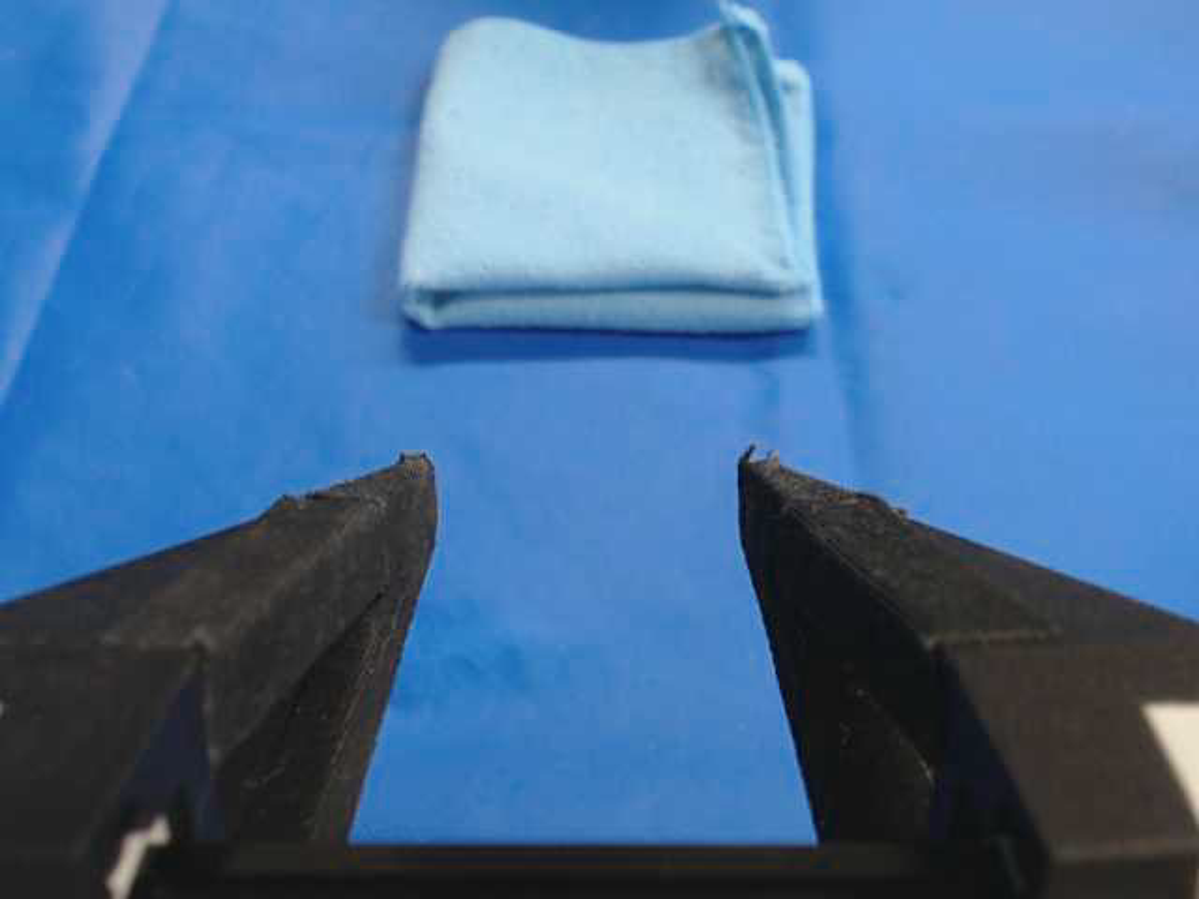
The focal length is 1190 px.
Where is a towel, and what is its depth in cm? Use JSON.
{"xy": [611, 178], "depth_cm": 44.4}
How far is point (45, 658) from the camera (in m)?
0.081
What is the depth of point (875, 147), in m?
0.468
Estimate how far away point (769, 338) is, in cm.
40.4
